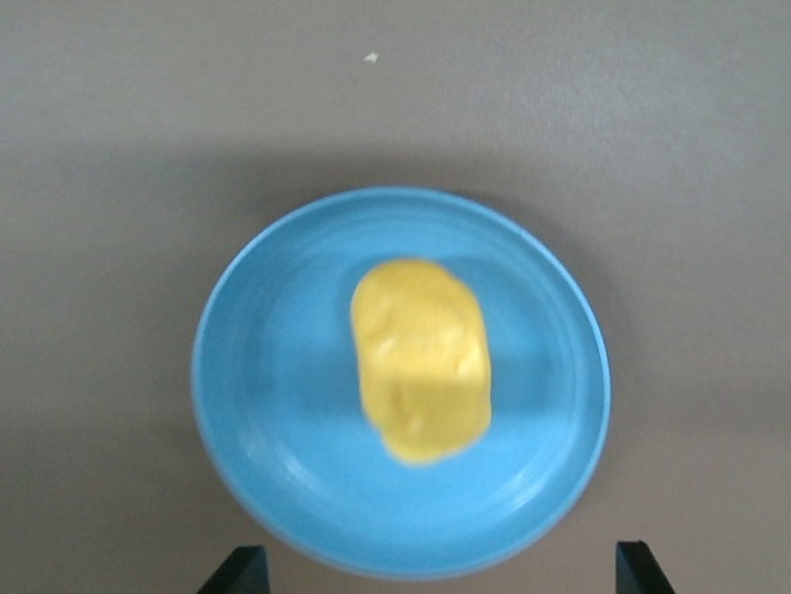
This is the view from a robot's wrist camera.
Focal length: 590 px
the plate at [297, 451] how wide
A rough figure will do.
8 in

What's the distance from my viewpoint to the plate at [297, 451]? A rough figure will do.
12 in

